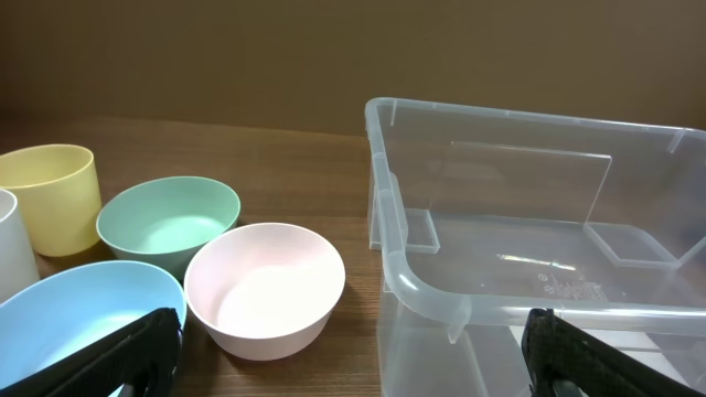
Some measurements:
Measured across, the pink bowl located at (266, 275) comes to 11.5 centimetres.
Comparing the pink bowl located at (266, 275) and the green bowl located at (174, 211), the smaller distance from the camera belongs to the pink bowl.
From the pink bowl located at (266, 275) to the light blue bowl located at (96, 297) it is 12.7 centimetres.
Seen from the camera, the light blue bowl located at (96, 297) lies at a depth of 26.4 centimetres.
